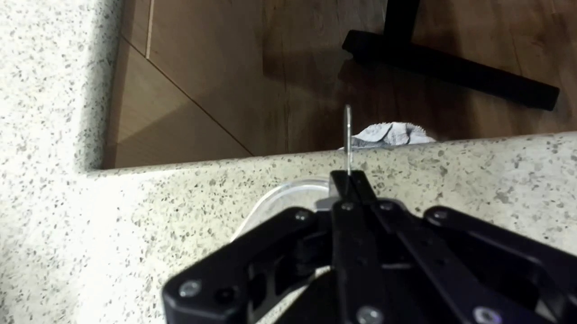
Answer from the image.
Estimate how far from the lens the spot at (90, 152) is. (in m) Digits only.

0.309

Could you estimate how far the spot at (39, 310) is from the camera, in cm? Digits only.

26.8

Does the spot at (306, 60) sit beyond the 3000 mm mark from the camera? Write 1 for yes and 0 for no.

0

